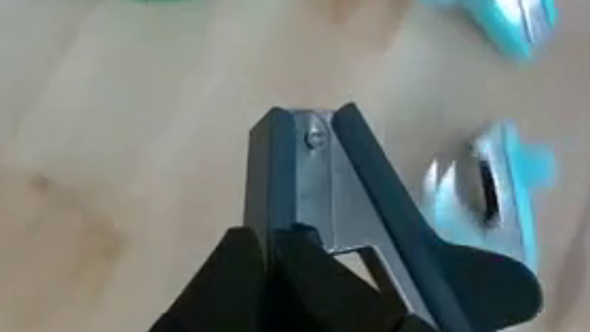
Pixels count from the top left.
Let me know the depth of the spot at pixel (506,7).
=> ~240 millimetres.
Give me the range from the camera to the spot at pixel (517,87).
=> ~260 millimetres.
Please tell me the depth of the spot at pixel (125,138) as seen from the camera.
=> ~197 millimetres.
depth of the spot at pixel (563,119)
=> ~269 millimetres.
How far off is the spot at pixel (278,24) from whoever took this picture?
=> ~220 millimetres.
